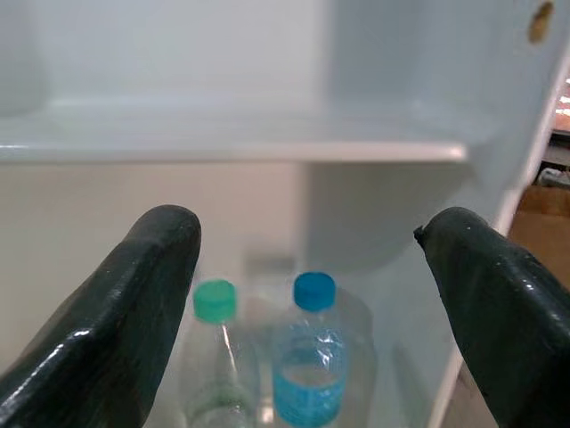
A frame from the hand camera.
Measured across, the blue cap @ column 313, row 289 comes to 2.6 centimetres.
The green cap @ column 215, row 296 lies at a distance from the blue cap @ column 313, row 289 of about 7.0 centimetres.
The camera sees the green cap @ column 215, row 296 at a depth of 25.2 centimetres.
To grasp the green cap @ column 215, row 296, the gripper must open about 2.9 centimetres.
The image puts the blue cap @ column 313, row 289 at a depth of 23.6 centimetres.
